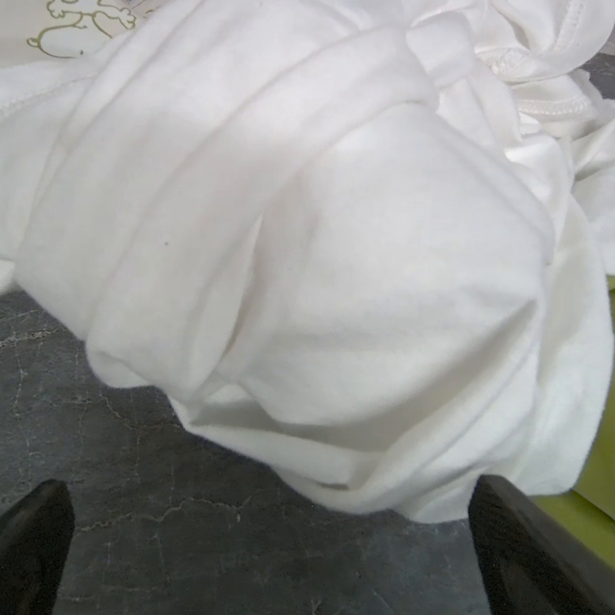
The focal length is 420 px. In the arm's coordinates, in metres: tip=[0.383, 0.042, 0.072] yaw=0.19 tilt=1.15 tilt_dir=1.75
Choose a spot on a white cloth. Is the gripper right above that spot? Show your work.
White cloth: pixel (279, 194)
Spot straight below the gripper: (265, 555)
Gap right in the picture ≈ 0.000 m
Gap up in the picture ≈ 0.040 m
Picture right, in the arm's axes = (cos(yaw), sin(yaw)) = (cos(0.19), sin(0.19)) = (0.982, 0.189)
Picture up, in the arm's axes = (-sin(yaw), cos(yaw)) = (-0.189, 0.982)
Move = gap right × picture right + gap up × picture up = 0.000 × (0.982, 0.189) + 0.040 × (-0.189, 0.982) = (-0.008, 0.039) m
Goal = tip + move = (0.383, 0.042) + (-0.008, 0.039) = (0.375, 0.081) m
Distance to move = √((-0.008)² + 0.039²) = 0.040 m
Lined up (within 0.02 m)? 0.040 ≥ 0.02, so no
